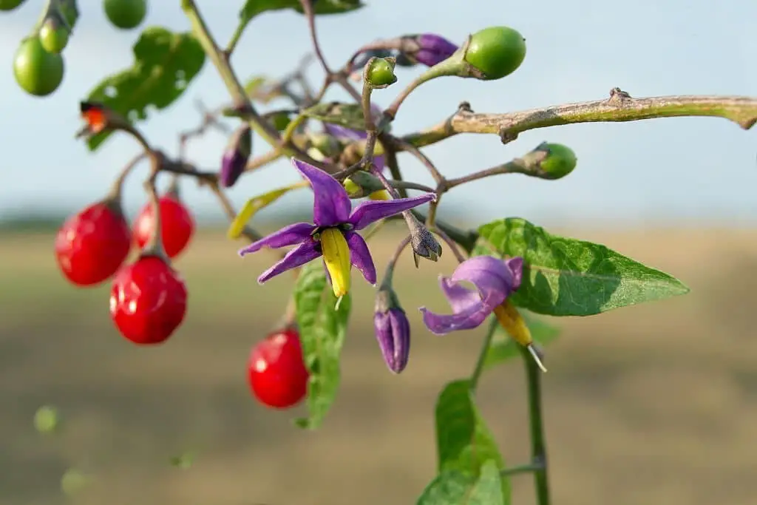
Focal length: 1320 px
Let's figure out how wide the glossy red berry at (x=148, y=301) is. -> About 0.9 cm.
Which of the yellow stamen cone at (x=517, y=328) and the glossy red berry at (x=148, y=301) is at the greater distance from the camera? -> The glossy red berry.
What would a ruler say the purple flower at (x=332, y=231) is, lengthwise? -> About 1.7 cm.
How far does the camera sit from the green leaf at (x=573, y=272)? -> About 12.3 cm.
